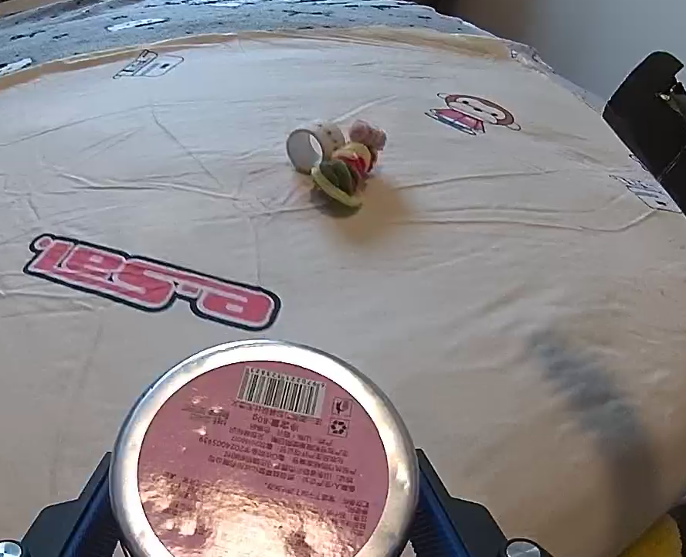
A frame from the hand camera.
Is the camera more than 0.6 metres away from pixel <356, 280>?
No
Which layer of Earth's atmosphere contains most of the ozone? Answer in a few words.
The stratosphere
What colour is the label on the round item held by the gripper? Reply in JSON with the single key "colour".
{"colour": "pink"}
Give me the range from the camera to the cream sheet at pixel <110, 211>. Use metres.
0.258
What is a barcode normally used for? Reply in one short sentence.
It is scanned to identify a product, such as at a shop checkout.
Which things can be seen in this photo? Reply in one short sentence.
A round tin with a printed label, a white ring-shaped item, a small colourful toy-like object and a printed sheet are in view, along with parts of a gripper.
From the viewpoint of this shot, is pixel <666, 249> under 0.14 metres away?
No
